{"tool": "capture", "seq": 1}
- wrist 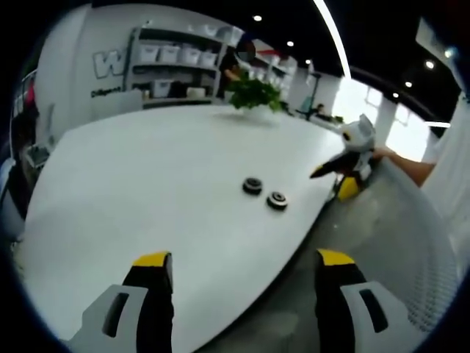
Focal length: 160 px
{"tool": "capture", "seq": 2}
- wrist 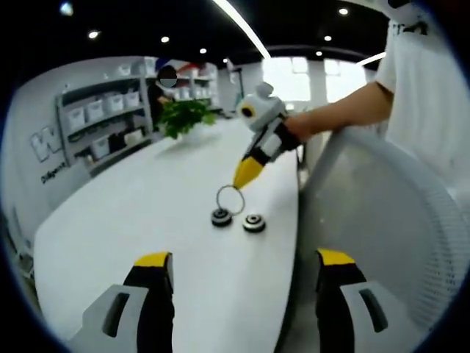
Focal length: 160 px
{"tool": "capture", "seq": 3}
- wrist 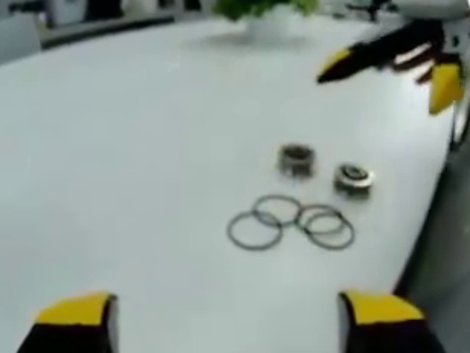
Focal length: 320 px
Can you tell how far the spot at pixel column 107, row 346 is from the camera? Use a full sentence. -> The z-distance from the camera to the spot at pixel column 107, row 346 is 8.1 centimeters.
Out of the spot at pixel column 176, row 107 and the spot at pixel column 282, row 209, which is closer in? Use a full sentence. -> Between the spot at pixel column 176, row 107 and the spot at pixel column 282, row 209, the lens is nearest to the spot at pixel column 282, row 209.
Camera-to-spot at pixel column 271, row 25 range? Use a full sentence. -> From where the picture was taken, the spot at pixel column 271, row 25 is about 89.5 centimeters away.
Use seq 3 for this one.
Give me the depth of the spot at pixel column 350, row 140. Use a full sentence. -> The camera is separated from the spot at pixel column 350, row 140 by 40.8 centimeters.
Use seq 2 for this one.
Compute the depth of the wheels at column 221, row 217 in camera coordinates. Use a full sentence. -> The wheels at column 221, row 217 appear at a camera distance of 29.6 centimeters.
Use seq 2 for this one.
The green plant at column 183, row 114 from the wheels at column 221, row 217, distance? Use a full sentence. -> The green plant at column 183, row 114 and the wheels at column 221, row 217 sit about 69.5 centimeters from each other.
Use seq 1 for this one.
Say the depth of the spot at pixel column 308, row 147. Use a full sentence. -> The spot at pixel column 308, row 147 lies at roughly 71.8 centimeters from the camera.
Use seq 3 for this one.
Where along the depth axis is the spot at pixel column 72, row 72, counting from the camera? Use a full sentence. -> The scene depth at the spot at pixel column 72, row 72 is 68.7 centimeters.
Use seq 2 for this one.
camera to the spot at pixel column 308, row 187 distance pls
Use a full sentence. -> As far as I can tell, the spot at pixel column 308, row 187 is 35.3 centimeters from the camera.
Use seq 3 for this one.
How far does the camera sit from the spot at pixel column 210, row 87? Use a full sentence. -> The estimated depth of the spot at pixel column 210, row 87 from the camera is 57.2 centimeters.
